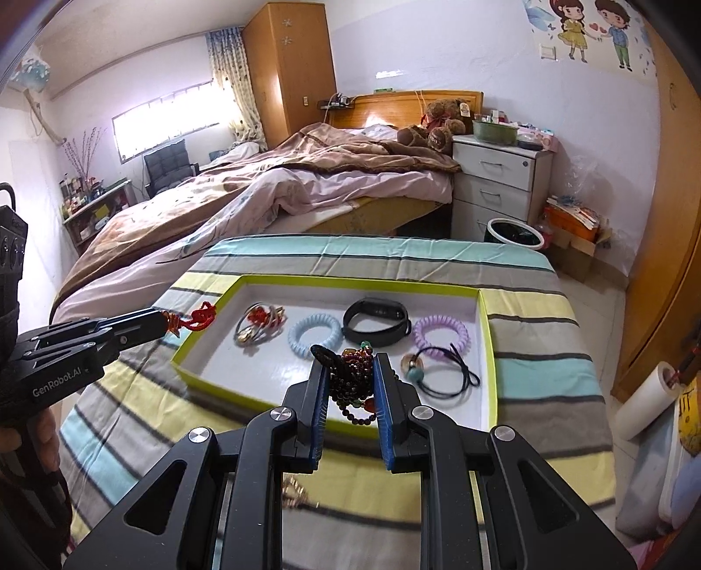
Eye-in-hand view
Q: how far is it the spot at (381, 393) to the spot at (510, 95)
(A) 1.68 metres (B) 3.46 metres
A: A
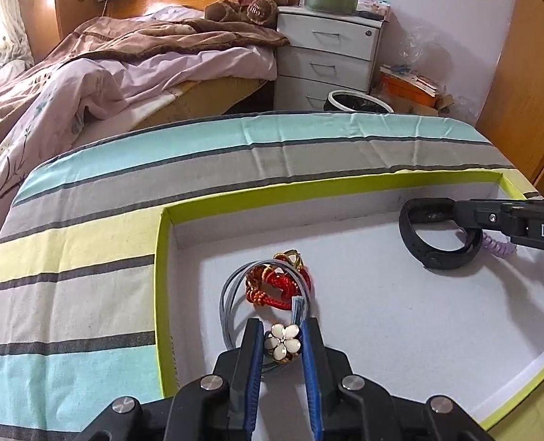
Q: how far is it the spot at (422, 134) to the spot at (157, 296)
(A) 0.10 metres (B) 0.18 metres (C) 0.32 metres (D) 0.06 metres
A: C
